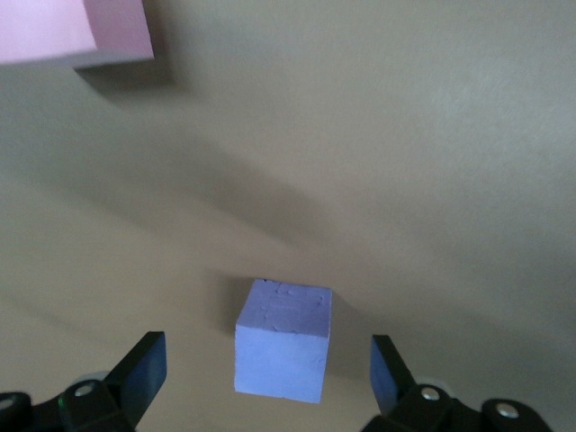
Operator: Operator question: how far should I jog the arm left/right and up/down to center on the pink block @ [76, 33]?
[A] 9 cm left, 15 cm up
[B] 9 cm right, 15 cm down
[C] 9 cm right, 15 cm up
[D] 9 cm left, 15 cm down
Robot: [A] 9 cm left, 15 cm up
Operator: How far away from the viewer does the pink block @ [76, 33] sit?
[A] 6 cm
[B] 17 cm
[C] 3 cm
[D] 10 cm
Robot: [B] 17 cm
